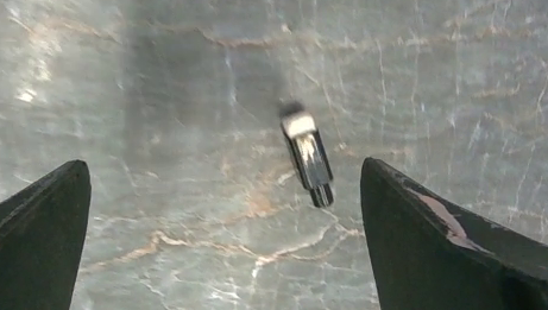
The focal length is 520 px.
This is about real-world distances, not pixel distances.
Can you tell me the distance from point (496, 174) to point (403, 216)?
5.67 inches

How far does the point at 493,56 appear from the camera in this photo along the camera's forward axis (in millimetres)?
221

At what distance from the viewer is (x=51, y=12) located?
182 millimetres

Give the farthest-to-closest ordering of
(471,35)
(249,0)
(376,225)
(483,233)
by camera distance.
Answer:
1. (471,35)
2. (249,0)
3. (376,225)
4. (483,233)

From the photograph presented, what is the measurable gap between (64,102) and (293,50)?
9.3 cm

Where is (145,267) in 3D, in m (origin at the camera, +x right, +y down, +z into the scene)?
(-0.057, 0.049, 0.226)

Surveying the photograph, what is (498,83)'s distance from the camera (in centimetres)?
22.6

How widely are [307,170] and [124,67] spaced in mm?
85

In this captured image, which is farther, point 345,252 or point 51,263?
point 345,252

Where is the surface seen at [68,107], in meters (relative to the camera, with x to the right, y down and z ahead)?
(-0.081, -0.019, 0.195)

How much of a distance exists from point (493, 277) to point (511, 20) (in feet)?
0.556

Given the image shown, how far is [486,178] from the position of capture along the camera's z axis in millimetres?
241

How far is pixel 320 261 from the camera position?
0.790 feet

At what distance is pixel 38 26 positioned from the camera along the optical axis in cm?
18.3

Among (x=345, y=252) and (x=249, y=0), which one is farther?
(x=345, y=252)

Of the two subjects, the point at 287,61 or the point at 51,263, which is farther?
the point at 287,61

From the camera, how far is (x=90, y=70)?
0.192m

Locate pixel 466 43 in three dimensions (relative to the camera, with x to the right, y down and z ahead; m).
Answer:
(0.079, -0.047, 0.216)

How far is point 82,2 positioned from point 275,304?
0.157m

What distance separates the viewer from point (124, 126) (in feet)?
0.663

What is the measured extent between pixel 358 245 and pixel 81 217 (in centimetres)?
13.8

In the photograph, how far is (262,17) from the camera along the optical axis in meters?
0.197

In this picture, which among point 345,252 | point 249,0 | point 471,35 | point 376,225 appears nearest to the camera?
point 376,225
